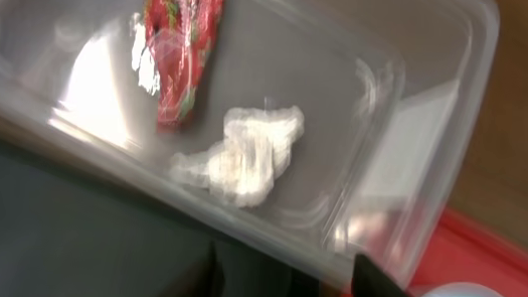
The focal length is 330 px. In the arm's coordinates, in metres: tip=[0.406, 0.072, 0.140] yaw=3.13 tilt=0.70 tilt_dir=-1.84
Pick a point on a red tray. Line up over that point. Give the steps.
Red tray: at (469, 257)
Where the gripper would land: (242, 242)
Gap right in the picture ≈ 0.194 m
Gap up in the picture ≈ -0.013 m
Picture right, in the arm's axes = (cos(yaw), sin(yaw)) = (cos(3.13), sin(3.13)) = (-1.000, 0.012)
Picture up, in the arm's axes = (-sin(yaw), cos(yaw)) = (-0.012, -1.000)
Move = gap right × picture right + gap up × picture up = 0.194 × (-1.000, 0.012) + (-0.013) × (-0.012, -1.000) = (-0.194, 0.015) m
New position = tip + move = (0.406, 0.072) + (-0.194, 0.015) = (0.212, 0.087) m
Length of the move = √((-0.194)² + 0.015²) = 0.195 m
Already lined up (within 0.02 m)? 0.195 ≥ 0.02, so no
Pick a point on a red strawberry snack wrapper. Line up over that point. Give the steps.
Red strawberry snack wrapper: at (184, 1)
Where the gripper would land: (242, 242)
Gap right in the picture ≈ -0.052 m
Gap up in the picture ≈ 0.181 m
Picture right, in the arm's axes = (cos(yaw), sin(yaw)) = (cos(3.13), sin(3.13)) = (-1.000, 0.012)
Picture up, in the arm's axes = (-sin(yaw), cos(yaw)) = (-0.012, -1.000)
Move = gap right × picture right + gap up × picture up = -0.052 × (-1.000, 0.012) + 0.181 × (-0.012, -1.000) = (0.050, -0.182) m
New position = tip + move = (0.406, 0.072) + (0.050, -0.182) = (0.456, -0.110) m
Length of the move = √(0.050² + (-0.182)²) = 0.189 m
Already lined up (within 0.02 m)? 0.189 ≥ 0.02, so no
